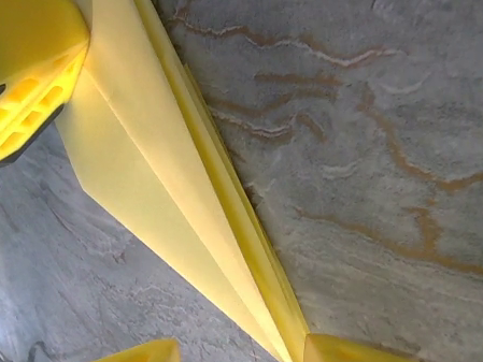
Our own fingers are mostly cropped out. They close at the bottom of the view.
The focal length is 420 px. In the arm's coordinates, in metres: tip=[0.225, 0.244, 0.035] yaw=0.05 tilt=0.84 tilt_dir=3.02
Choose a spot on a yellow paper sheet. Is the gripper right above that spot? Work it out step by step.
Yellow paper sheet: pixel (144, 100)
Where the gripper would land: (294, 324)
Offset right in the image ≈ -0.051 m
Offset up in the image ≈ 0.053 m
Image right, in the arm's axes = (cos(yaw), sin(yaw)) = (cos(0.05), sin(0.05)) = (0.999, 0.050)
Image up, in the arm's axes = (-sin(yaw), cos(yaw)) = (-0.050, 0.999)
Move = offset right · image right + offset up · image up = -0.051 · (0.999, 0.050) + 0.053 · (-0.050, 0.999) = (-0.054, 0.050) m
Target = tip + move = (0.225, 0.244) + (-0.054, 0.050) = (0.171, 0.294) m
Length of the move = √((-0.054)² + 0.050²) = 0.074 m
Lined up (within 0.02 m)? 0.074 ≥ 0.02, so no
